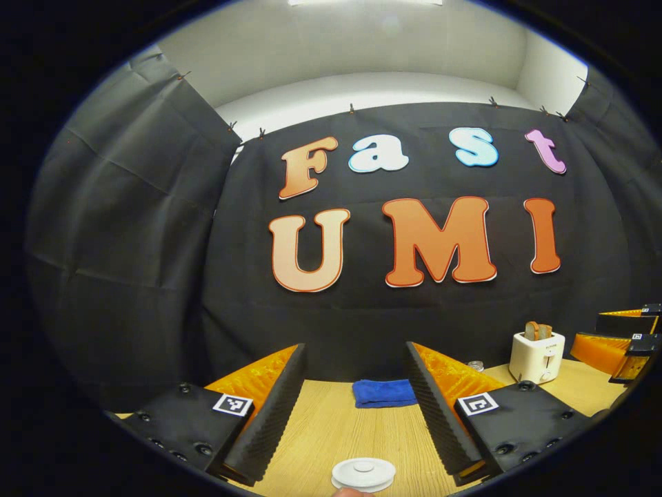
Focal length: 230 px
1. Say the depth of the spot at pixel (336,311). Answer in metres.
Approx. 0.683 m
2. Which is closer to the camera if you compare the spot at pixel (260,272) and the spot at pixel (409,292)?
The spot at pixel (409,292)
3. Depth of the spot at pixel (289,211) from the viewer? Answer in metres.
Approx. 0.858 m
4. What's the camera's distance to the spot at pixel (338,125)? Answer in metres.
Approx. 0.924 m
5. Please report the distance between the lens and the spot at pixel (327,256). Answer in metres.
Approx. 0.742 m
